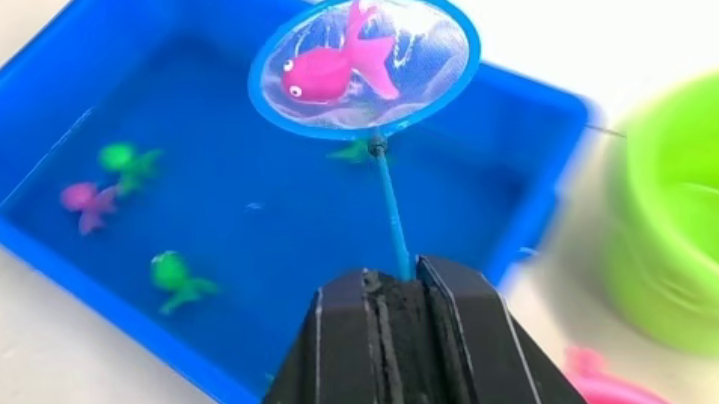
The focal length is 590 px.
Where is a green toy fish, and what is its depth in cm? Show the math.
Pixel: (169, 269)
Edge pixels: (168, 252), (189, 300)
Span in the image = √((189 - 168)² + (300 - 252)²) = 52 px
Actual span ≈ 2.8 cm
Depth = focal length · actual span / span in the image = 590 · 2.8 / 52 = 31.8 cm
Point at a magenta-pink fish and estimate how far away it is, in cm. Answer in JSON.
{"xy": [82, 198], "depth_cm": 34.0}
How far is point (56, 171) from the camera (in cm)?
35.3
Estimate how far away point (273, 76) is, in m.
0.21
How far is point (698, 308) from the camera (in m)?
0.23
